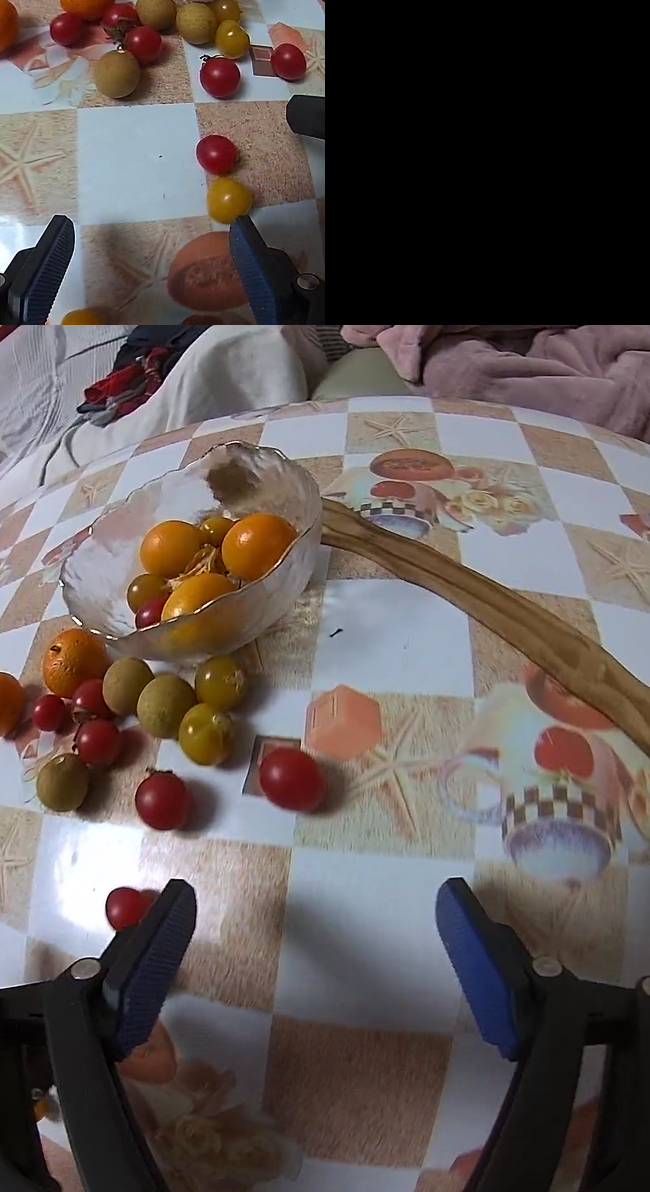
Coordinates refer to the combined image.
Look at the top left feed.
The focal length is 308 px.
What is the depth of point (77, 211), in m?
0.15
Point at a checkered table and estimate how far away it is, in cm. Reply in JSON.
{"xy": [129, 149], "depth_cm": 16.3}
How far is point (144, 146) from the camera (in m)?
0.16
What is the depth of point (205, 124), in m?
0.17
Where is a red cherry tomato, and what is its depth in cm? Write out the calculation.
Position in the image: (216, 153)
Opposite edges: (197, 144), (235, 163)
Span in the image = √((235 − 197)² + (163 − 144)²) = 42 px
True span ≈ 2.1 cm
Distance = focal length × true span ÷ span in the image = 308 × 2.1 ÷ 42 = 15.4 cm
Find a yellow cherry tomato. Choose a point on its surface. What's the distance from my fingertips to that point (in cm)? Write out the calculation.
Where the fingertips would meet: at (150, 221), depth ≈ 13.1 cm
Yellow cherry tomato: at (229, 199), depth ≈ 13.9 cm
Forward = object depth − fingertip depth = 13.9 − 13.1 = 0.8 cm
Right of the fingertips ≈ 3.6 cm
Down from the fingertips ≈ -0.7 cm
Total distance = √(forward² + right² + down²) = √(0.8² + 3.6² + (-0.7)²) = 3.8 cm
